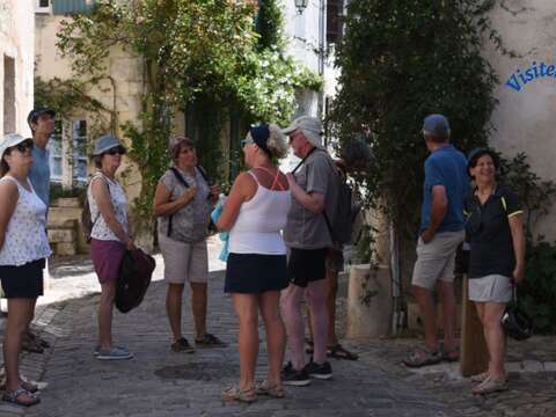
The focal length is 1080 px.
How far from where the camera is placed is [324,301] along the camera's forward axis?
7.47 meters

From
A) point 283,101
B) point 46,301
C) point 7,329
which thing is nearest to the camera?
point 7,329

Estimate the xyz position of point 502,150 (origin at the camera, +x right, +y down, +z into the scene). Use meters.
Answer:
(1.93, -0.50, 9.24)

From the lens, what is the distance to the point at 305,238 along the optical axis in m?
7.33

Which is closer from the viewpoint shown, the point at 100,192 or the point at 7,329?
the point at 7,329

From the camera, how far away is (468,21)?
9124mm

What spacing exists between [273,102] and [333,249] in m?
11.8

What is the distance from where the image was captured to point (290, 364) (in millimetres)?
7414

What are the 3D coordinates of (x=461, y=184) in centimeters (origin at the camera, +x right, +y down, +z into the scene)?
(134, -17, 784)

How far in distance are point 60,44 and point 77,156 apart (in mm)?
1805

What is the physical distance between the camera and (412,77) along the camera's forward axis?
9053mm

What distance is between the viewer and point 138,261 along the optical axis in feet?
26.5

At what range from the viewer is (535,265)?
889 cm

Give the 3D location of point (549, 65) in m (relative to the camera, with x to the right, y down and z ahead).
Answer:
(2.32, -1.22, 9.17)

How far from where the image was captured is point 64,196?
54.8ft

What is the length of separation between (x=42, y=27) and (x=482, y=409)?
1192 cm

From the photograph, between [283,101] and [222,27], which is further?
[283,101]

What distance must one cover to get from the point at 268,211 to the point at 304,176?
0.80 metres

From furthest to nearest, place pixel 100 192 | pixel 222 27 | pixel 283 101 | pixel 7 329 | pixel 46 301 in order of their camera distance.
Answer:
1. pixel 283 101
2. pixel 222 27
3. pixel 46 301
4. pixel 100 192
5. pixel 7 329

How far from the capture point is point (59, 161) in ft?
55.9

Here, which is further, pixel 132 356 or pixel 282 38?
pixel 282 38

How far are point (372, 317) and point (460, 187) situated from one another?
1.84 metres

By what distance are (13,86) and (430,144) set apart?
503cm
